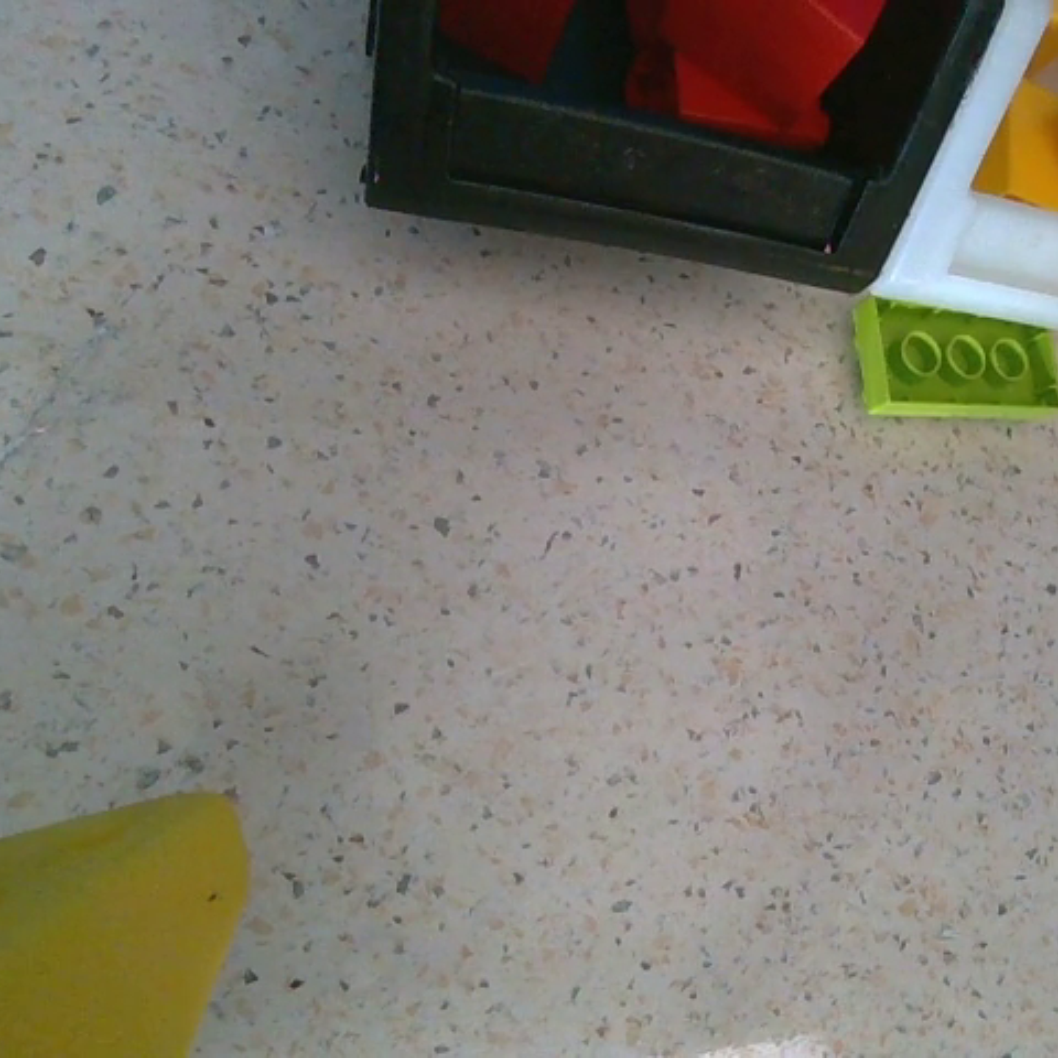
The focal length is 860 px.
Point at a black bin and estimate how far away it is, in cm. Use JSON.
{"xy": [472, 144], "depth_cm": 16.8}
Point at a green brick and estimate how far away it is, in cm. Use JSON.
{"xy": [933, 362], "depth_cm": 23.7}
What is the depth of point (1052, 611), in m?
0.251
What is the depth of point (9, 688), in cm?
15.5
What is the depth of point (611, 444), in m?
0.208
